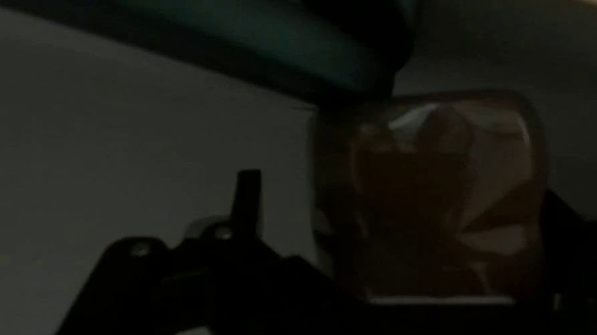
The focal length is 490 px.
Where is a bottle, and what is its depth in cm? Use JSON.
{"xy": [436, 202], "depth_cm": 12.8}
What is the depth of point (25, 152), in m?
0.338
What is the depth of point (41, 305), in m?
0.341
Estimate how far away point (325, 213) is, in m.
0.137
